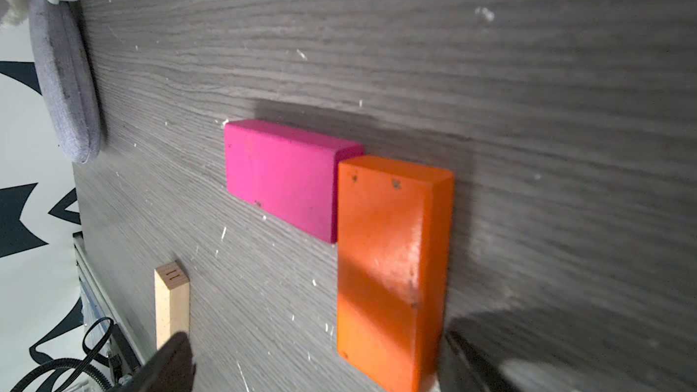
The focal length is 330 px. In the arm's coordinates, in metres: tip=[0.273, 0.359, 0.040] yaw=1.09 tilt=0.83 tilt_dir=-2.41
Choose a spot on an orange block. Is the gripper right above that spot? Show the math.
Orange block: pixel (396, 197)
Where the gripper would land: (347, 329)
Error right in the picture ≈ 0.016 m
Error up in the picture ≈ 0.043 m
Picture right, in the arm's axes = (cos(yaw), sin(yaw)) = (cos(1.09), sin(1.09)) = (0.462, 0.887)
Picture up, in the arm's axes = (-sin(yaw), cos(yaw)) = (-0.887, 0.462)
Move = error right · picture right + error up · picture up = 0.016 · (0.462, 0.887) + 0.043 · (-0.887, 0.462) = (-0.031, 0.034) m
New position = tip + move = (0.273, 0.359) + (-0.031, 0.034) = (0.242, 0.393) m
Length of the move = √((-0.031)² + 0.034²) = 0.046 m
Lined up (within 0.02 m)? 0.046 ≥ 0.02, so no
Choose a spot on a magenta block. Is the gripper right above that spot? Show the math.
Magenta block: pixel (284, 160)
Where the gripper would land: (347, 329)
Error right in the picture ≈ -0.027 m
Error up in the picture ≈ 0.046 m
Picture right, in the arm's axes = (cos(yaw), sin(yaw)) = (cos(1.09), sin(1.09)) = (0.462, 0.887)
Picture up, in the arm's axes = (-sin(yaw), cos(yaw)) = (-0.887, 0.462)
Move = error right · picture right + error up · picture up = -0.027 · (0.462, 0.887) + 0.046 · (-0.887, 0.462) = (-0.053, -0.003) m
New position = tip + move = (0.273, 0.359) + (-0.053, -0.003) = (0.220, 0.356) m
Length of the move = √((-0.053)² + (-0.003)²) = 0.053 m
Lined up (within 0.02 m)? 0.053 ≥ 0.02, so no
